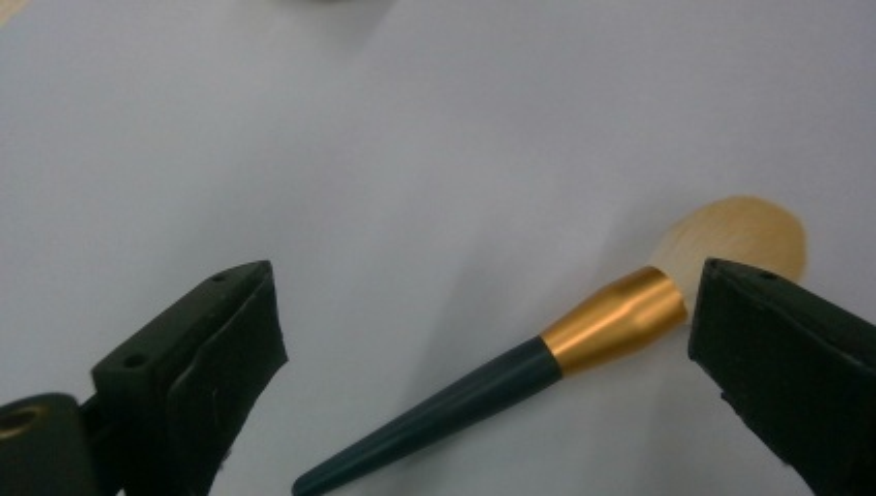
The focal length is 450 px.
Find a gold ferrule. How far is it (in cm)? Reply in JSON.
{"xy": [633, 311], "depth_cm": 14.7}
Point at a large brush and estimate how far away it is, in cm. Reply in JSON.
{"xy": [740, 230], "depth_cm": 14.1}
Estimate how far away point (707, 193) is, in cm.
18.8
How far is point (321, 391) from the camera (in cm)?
16.9
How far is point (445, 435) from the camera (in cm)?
15.0
